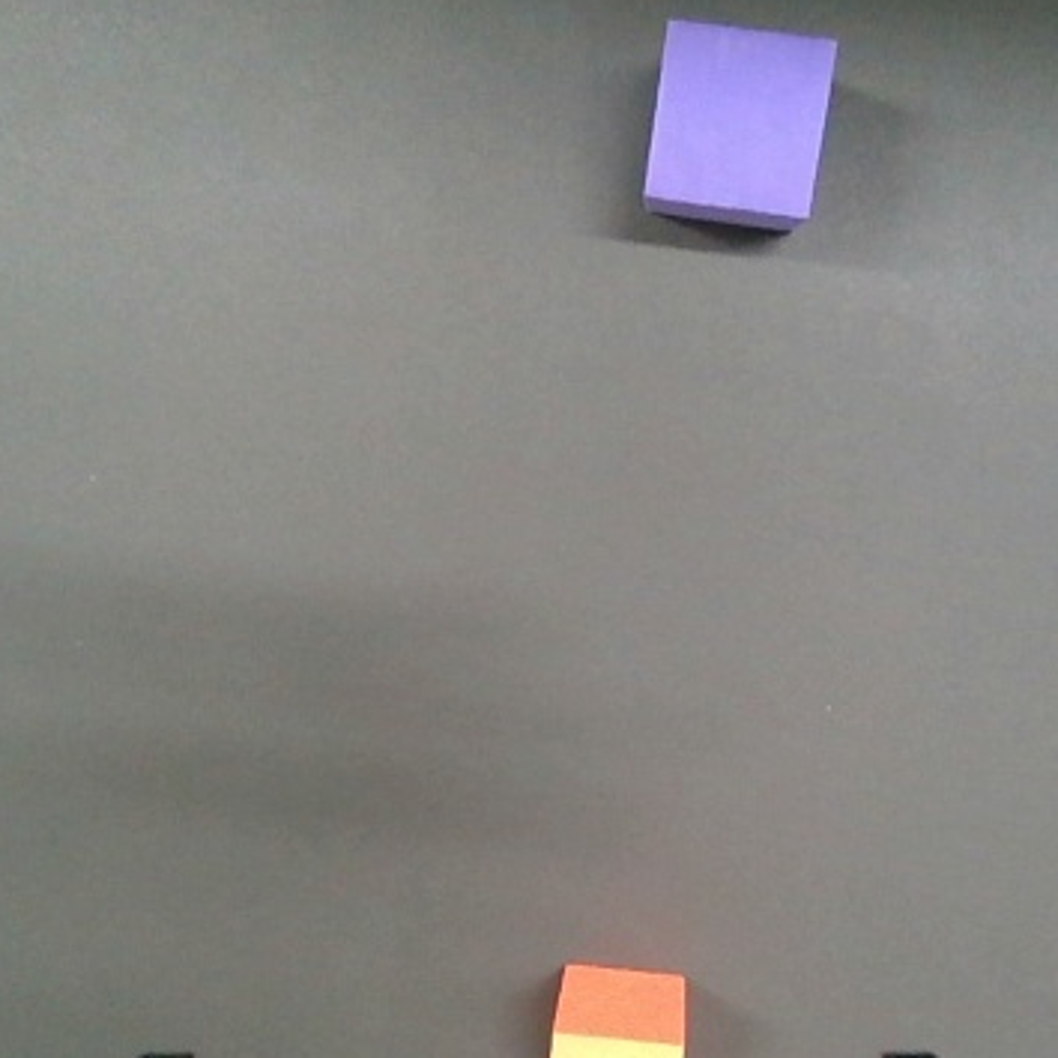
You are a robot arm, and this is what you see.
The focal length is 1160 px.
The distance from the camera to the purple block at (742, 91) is 411 mm.
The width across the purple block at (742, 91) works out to 60 mm.
